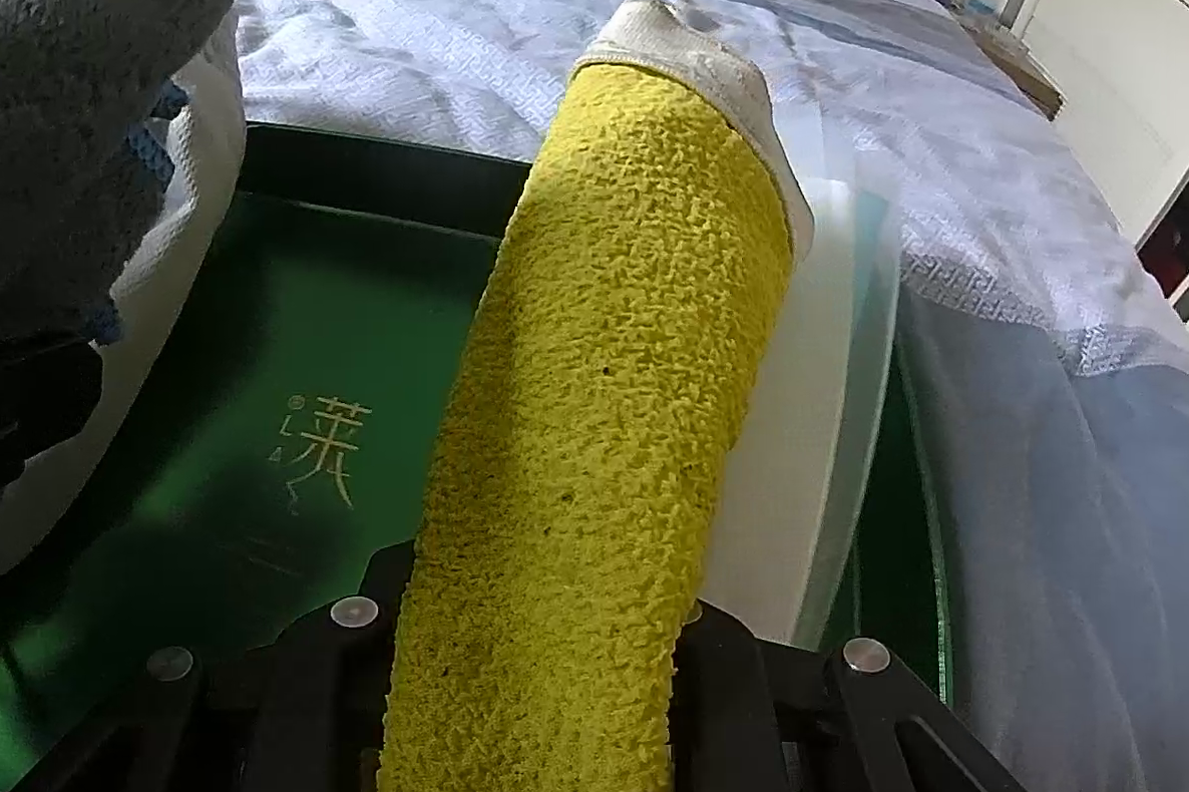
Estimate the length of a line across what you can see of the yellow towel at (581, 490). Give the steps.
Actual size ≈ 3.8 cm
Endpoints: (433, 460), (709, 516)
Size in the image = sqrt((709 - 433)^2 + (516 - 460)^2) = 282 px
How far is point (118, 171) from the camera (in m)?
0.071
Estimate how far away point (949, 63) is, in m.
0.436
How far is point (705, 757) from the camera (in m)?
0.053
